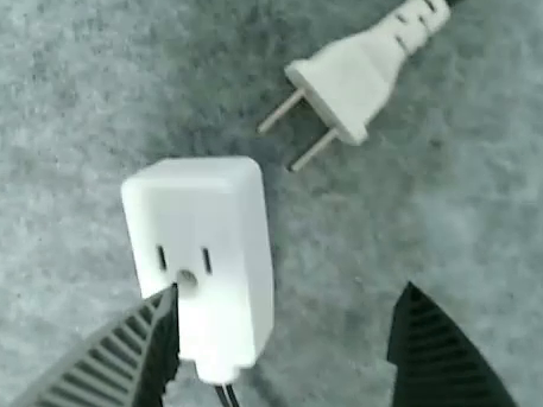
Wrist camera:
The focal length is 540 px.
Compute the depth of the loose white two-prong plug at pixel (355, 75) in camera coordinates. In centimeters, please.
roughly 12.6 centimeters
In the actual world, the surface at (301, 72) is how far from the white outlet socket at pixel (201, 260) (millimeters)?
roughly 49 millimeters
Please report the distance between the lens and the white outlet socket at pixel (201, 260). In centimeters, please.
roughly 12.1 centimeters
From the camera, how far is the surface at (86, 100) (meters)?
roughly 0.132 meters
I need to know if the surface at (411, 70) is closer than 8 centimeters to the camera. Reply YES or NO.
NO
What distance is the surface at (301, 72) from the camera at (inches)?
roughly 4.9 inches
